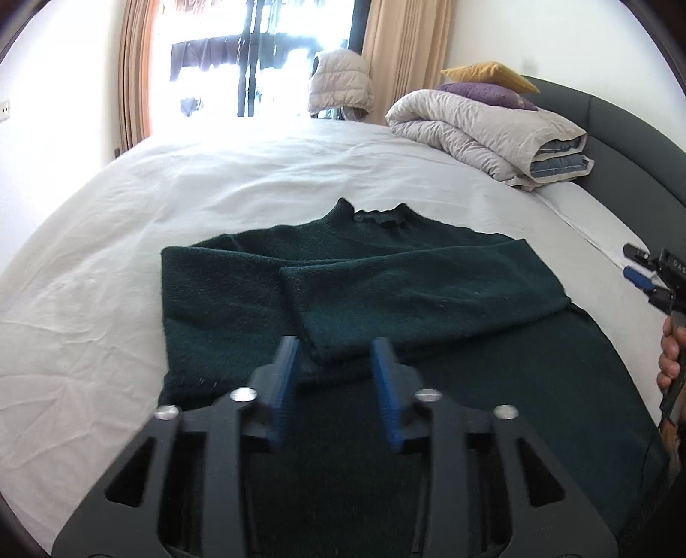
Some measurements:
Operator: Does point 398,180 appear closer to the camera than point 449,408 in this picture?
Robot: no
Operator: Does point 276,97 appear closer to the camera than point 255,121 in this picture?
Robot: no
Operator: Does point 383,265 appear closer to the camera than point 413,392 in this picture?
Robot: no
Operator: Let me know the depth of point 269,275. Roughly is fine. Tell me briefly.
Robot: 223 millimeters, roughly.
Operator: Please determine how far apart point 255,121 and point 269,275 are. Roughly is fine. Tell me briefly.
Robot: Around 1229 millimeters.
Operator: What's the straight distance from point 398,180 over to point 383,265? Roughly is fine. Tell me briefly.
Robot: About 364 millimeters.
